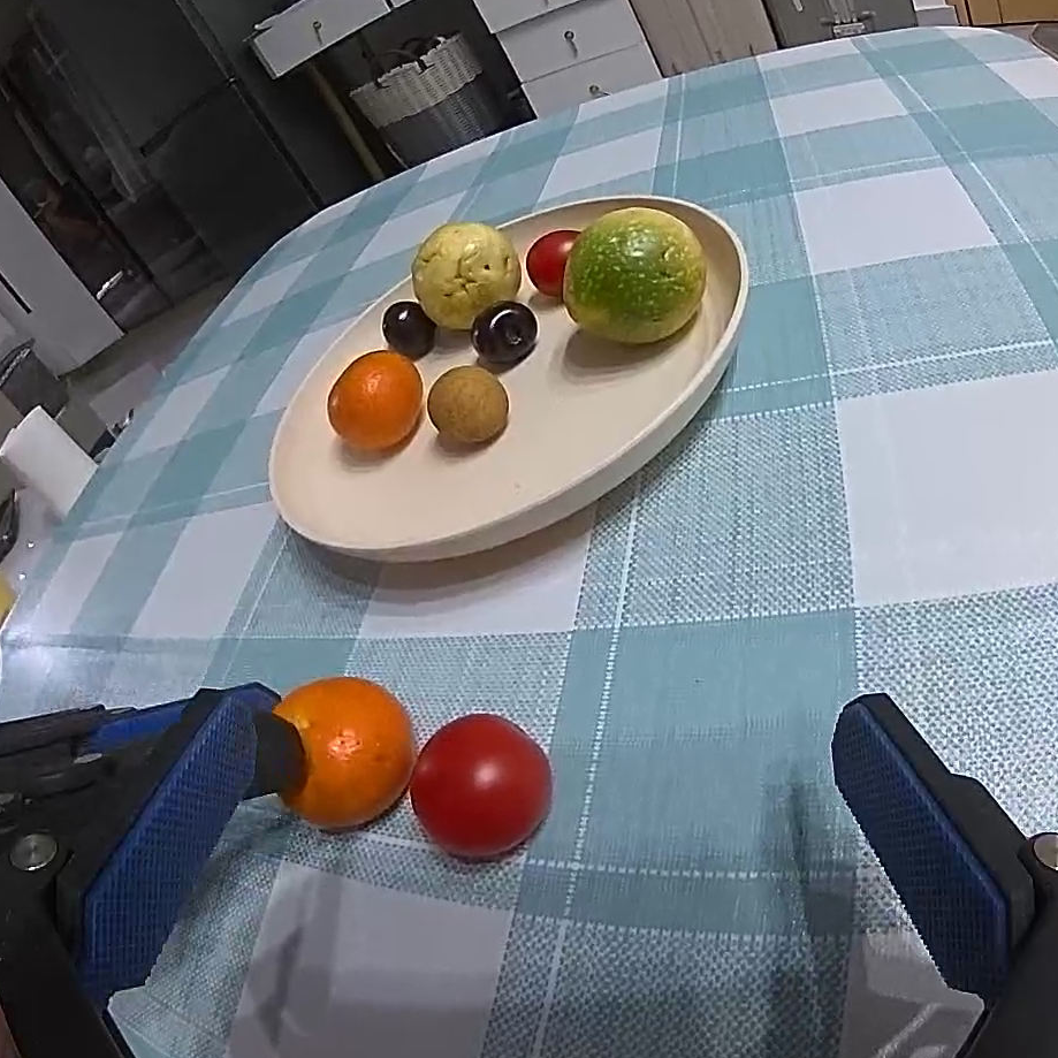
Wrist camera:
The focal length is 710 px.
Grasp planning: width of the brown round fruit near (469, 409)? Edge to edge, the brown round fruit near (469, 409) spans 2.8 cm.
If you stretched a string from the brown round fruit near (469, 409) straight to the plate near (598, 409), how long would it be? The distance from the brown round fruit near (469, 409) to the plate near (598, 409) is 4.4 cm.
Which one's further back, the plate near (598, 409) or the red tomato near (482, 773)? From the camera's viewpoint, the farther of the plate near (598, 409) and the red tomato near (482, 773) is the plate.
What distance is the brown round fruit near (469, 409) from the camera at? The range from the camera to the brown round fruit near (469, 409) is 23.8 cm.
